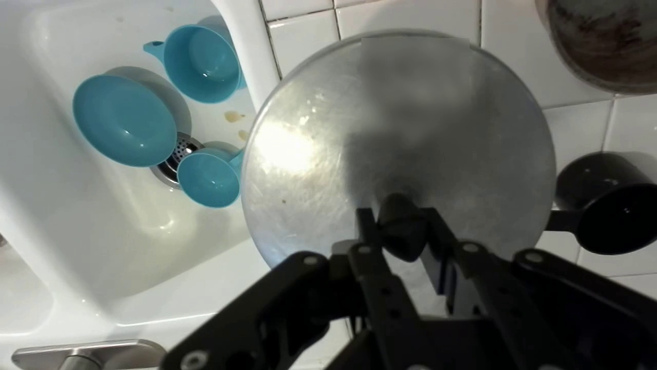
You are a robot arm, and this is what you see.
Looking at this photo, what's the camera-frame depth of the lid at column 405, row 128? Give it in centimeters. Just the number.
16.4
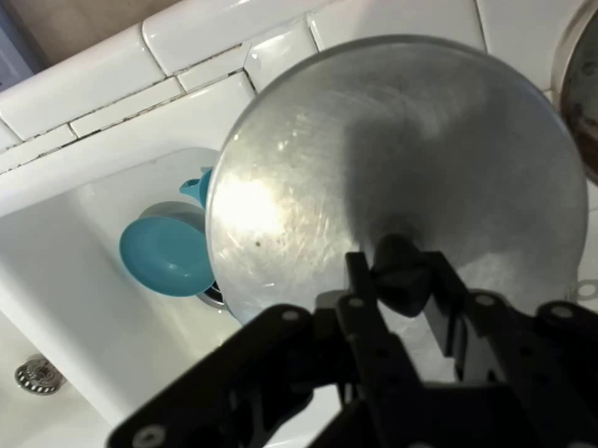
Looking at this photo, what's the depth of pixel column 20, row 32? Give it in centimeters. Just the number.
129.8
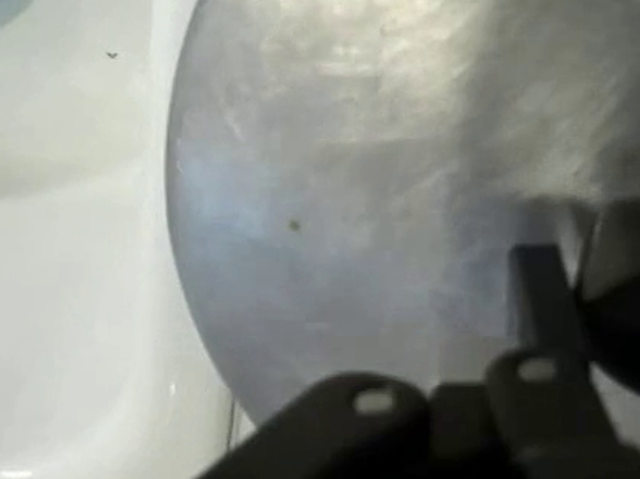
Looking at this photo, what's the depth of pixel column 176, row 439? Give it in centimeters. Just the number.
34.7
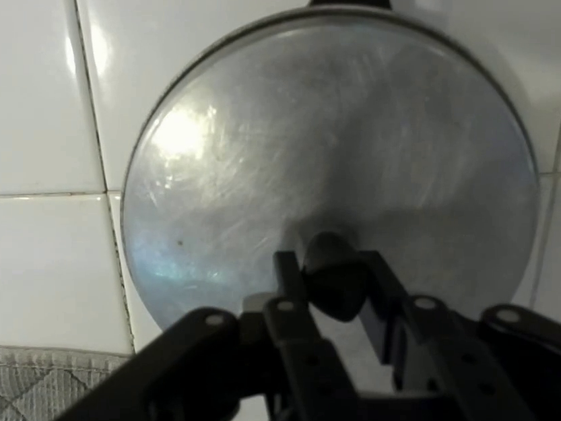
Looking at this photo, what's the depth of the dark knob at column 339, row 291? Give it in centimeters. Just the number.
15.0
